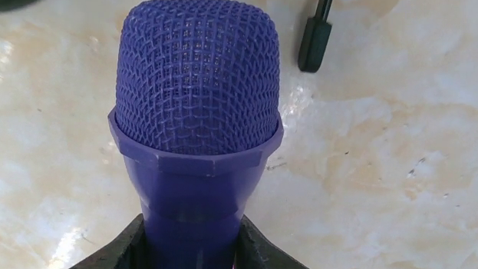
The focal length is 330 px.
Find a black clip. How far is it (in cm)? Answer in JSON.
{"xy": [318, 28], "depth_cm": 13.7}
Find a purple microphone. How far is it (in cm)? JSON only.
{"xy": [194, 119], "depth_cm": 7.9}
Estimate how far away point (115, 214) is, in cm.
18.7
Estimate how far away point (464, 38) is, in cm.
14.6
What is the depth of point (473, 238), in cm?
18.4
